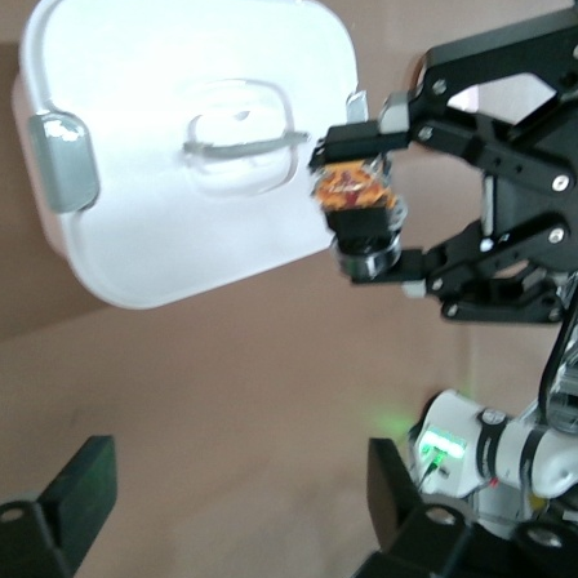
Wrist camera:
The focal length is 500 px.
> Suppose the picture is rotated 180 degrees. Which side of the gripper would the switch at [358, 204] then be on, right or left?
left
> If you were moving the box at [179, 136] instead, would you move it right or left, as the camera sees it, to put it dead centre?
right
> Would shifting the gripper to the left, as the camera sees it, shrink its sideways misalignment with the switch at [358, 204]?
no
